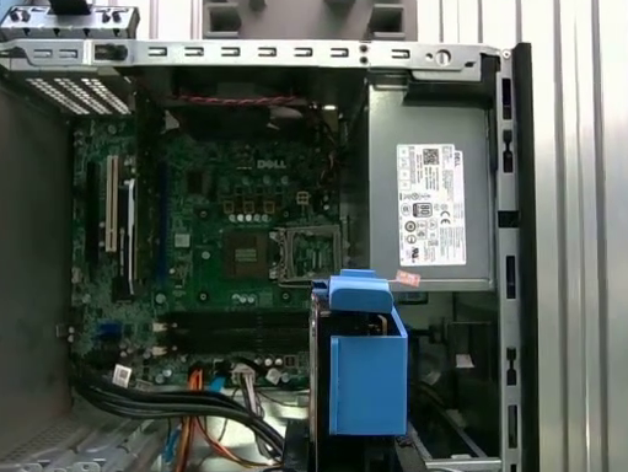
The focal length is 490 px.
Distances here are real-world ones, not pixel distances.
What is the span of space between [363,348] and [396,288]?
0.18 m

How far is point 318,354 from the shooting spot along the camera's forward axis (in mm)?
132

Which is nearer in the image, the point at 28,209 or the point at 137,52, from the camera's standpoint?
the point at 137,52

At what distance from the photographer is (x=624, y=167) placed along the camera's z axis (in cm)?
47.1

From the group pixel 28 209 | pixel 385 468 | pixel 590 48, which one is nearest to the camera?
pixel 385 468

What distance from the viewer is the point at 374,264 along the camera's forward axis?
1.004 feet

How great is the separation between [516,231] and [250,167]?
245 mm

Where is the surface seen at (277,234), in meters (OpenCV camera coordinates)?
(-0.033, -0.001, 0.441)

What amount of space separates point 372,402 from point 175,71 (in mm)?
250

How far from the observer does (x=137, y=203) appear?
0.38 m

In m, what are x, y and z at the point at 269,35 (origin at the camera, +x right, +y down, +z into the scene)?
(-0.042, -0.191, 0.465)

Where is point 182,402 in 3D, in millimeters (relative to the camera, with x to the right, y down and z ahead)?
(-101, 128, 372)

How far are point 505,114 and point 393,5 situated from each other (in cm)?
18.5

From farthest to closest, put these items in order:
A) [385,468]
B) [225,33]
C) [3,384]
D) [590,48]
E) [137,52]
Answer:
[590,48], [225,33], [3,384], [137,52], [385,468]

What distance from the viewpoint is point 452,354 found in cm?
30.7

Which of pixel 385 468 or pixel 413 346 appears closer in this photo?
pixel 385 468

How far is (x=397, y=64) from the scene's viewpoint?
0.981ft

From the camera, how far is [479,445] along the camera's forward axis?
1.100 feet

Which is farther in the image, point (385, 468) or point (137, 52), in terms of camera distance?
point (137, 52)

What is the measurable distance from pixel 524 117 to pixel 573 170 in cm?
21.2

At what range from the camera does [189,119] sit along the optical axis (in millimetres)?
340

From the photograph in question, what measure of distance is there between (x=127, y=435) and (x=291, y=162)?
26.3 centimetres

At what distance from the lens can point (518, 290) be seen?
297 millimetres
